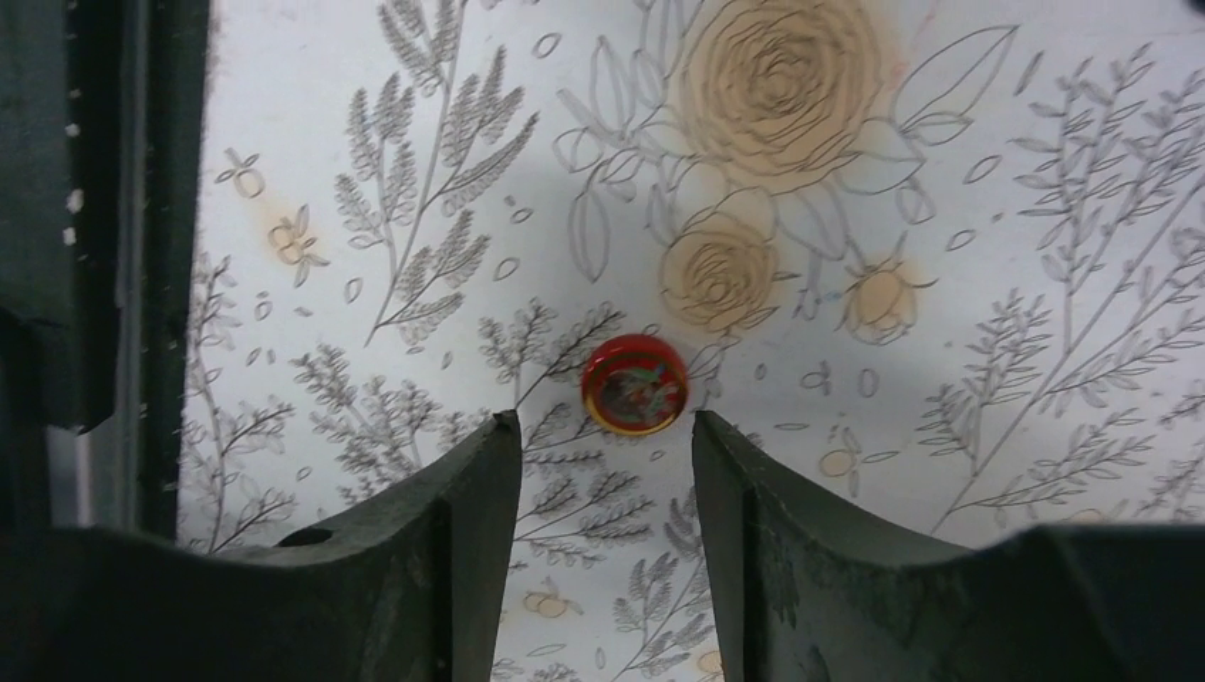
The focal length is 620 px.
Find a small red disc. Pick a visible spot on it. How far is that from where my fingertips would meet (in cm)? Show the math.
Where the fingertips would meet: at (604, 423), depth: about 14.9 cm
Small red disc: at (634, 380), depth: about 14.5 cm
Forward = object depth - fingertip depth = 14.5 - 14.9 = -0.4 cm
Right of the fingertips: about 0.7 cm
Down from the fingertips: about -1.1 cm
Straight-line distance = sqrt(forward^2 + right^2 + down^2) = sqrt((-0.4)^2 + 0.7^2 + (-1.1)^2) = 1.4 cm
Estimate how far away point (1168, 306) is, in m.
0.14
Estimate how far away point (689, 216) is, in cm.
13.5
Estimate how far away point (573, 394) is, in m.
0.16
